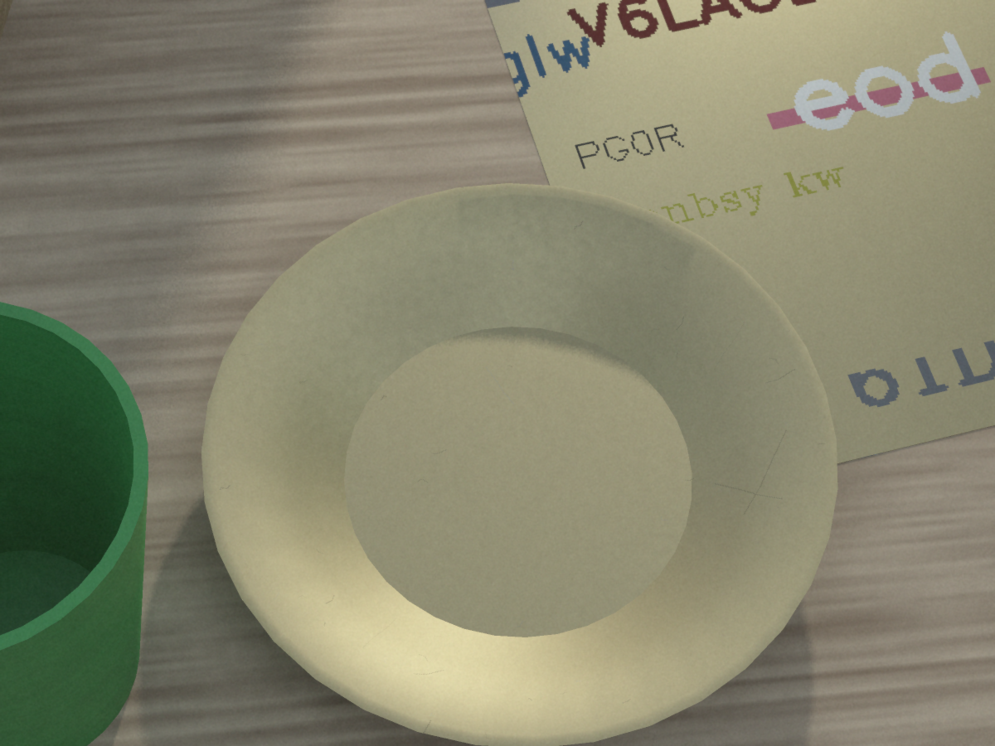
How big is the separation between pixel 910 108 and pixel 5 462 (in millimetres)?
270

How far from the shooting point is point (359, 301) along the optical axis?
579 millimetres

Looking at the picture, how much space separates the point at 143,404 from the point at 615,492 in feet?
0.403

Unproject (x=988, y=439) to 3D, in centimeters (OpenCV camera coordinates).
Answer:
(12.6, 1.7, 57.9)

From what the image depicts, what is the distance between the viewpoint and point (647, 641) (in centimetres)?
53.7

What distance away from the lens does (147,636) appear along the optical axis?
54.6 centimetres

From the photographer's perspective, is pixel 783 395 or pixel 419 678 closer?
pixel 419 678

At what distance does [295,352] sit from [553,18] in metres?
0.138

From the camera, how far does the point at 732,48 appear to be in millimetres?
639

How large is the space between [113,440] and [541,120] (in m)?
0.188

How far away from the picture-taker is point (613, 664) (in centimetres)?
53.3

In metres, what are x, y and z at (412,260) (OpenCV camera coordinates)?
(-0.022, -0.029, 0.584)

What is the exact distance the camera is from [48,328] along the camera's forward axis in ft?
1.563

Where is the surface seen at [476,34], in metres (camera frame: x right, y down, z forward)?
(-0.006, -0.096, 0.639)

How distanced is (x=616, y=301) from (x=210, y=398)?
0.109 meters

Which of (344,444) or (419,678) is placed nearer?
(419,678)

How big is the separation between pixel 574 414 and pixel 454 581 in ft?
0.183

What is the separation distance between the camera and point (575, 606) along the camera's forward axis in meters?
0.548

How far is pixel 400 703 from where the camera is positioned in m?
0.519

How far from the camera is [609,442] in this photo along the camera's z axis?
571 mm
